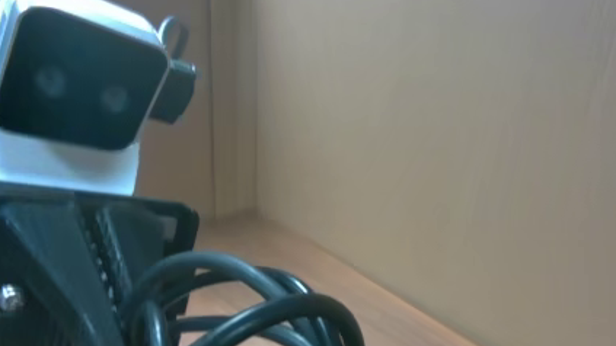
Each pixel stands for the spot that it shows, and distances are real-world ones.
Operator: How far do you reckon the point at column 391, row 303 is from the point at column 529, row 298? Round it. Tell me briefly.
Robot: Roughly 0.26 m in a straight line.
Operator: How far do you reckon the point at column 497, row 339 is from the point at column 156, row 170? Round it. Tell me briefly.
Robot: Roughly 0.75 m in a straight line.
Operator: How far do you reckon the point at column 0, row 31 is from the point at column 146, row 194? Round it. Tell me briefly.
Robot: Roughly 0.93 m in a straight line.
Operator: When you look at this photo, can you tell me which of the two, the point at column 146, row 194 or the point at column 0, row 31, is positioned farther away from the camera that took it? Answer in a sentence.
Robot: The more distant is the point at column 146, row 194.
